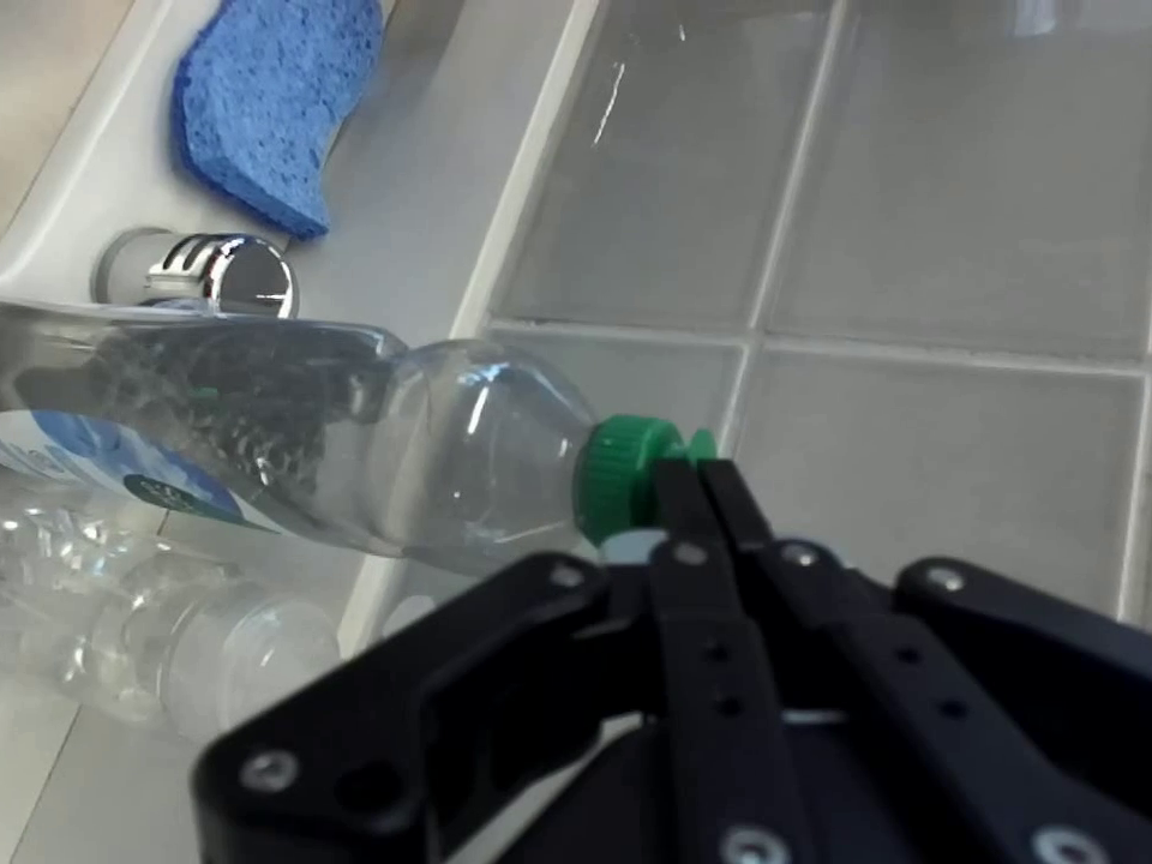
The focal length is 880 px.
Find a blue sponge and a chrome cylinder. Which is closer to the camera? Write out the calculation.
Blue sponge: at (271, 107), depth: about 33.3 cm
Chrome cylinder: at (253, 277), depth: about 29.4 cm
Comparison: 29.4 < 33.3
Closer to the camera: chrome cylinder
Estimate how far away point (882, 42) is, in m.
0.295
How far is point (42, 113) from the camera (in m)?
0.336
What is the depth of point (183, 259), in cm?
28.6
